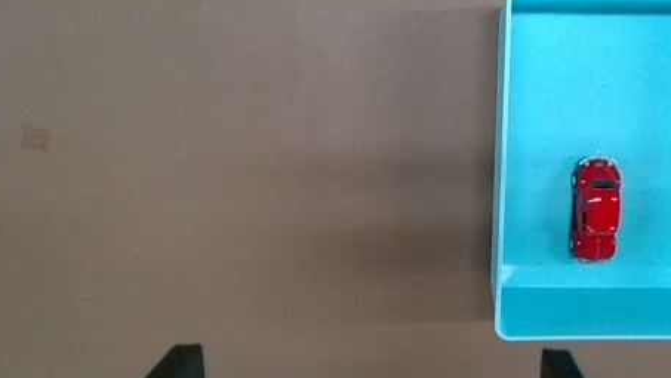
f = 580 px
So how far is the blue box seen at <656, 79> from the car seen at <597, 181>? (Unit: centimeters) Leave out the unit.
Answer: 12.7
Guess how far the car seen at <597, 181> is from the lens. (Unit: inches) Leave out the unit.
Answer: 22.5
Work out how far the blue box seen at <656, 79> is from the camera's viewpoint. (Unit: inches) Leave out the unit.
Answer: 23.3
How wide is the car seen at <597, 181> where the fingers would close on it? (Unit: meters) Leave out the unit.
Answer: 0.046
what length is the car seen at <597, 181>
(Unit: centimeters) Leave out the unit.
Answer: 10.6
